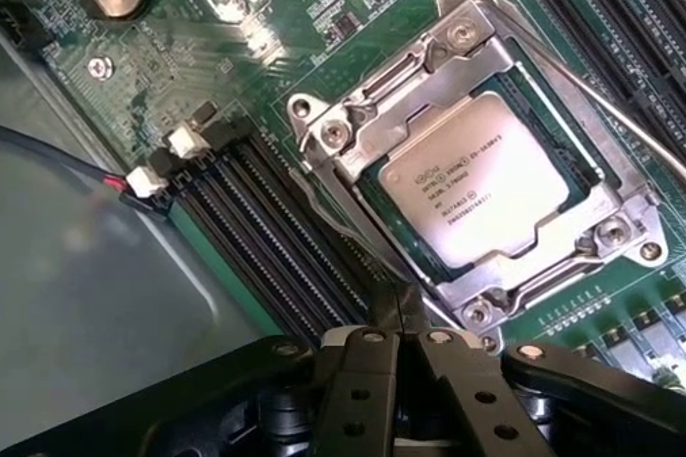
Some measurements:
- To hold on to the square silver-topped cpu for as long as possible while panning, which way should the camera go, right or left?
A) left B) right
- B
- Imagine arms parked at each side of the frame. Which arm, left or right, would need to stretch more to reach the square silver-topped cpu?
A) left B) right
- A
